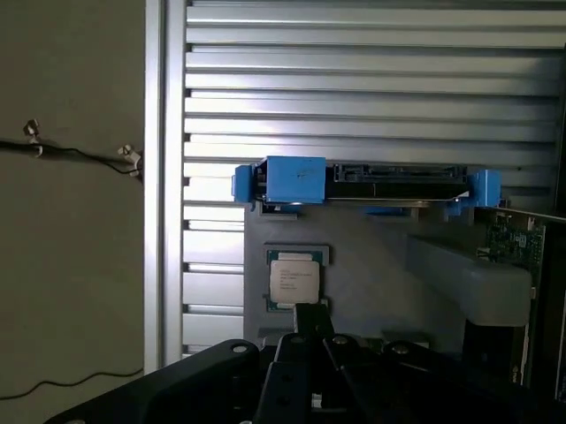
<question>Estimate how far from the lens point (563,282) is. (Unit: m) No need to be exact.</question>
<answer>0.22 meters.</answer>
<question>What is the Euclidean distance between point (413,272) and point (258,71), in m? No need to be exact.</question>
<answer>0.22 meters.</answer>
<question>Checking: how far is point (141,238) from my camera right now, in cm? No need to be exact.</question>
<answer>116 centimeters.</answer>
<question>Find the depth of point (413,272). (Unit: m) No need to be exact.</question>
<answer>0.28 meters.</answer>
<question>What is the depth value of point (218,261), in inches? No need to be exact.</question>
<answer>12 inches.</answer>
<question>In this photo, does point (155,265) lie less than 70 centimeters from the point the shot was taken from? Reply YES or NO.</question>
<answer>YES.</answer>
